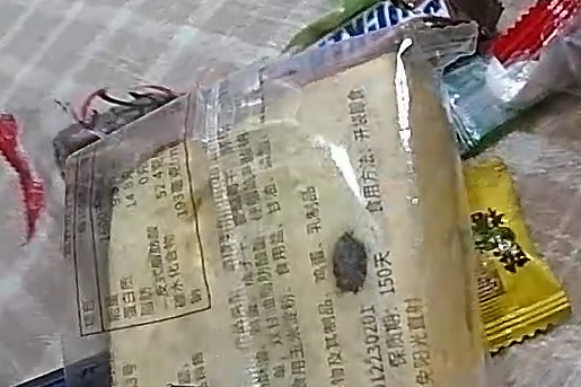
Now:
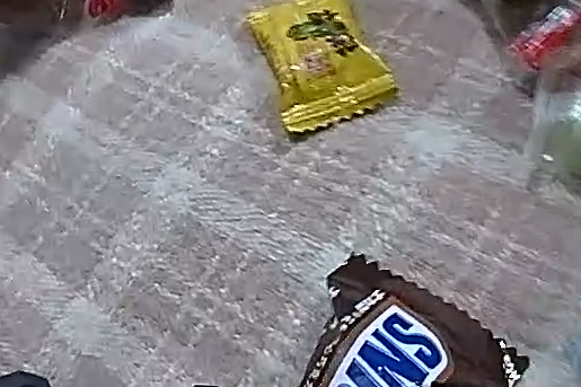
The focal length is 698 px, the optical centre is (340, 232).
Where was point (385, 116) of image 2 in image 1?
[558, 338]
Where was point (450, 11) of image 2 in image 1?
out of view
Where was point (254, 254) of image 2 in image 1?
out of view
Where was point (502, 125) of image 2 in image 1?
out of view
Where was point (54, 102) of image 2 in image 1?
hidden
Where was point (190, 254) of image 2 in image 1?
out of view
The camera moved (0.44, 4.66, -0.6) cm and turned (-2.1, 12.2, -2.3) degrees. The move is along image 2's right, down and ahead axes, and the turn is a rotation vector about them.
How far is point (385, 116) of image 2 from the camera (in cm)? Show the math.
In image 1: (558, 338)
Lens distortion: too large to triangulate
Depth by eye ≈ 16.1 cm
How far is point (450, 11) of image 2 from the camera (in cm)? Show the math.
In image 1: out of view, so can't triangulate
Depth by eye ≈ 17.1 cm
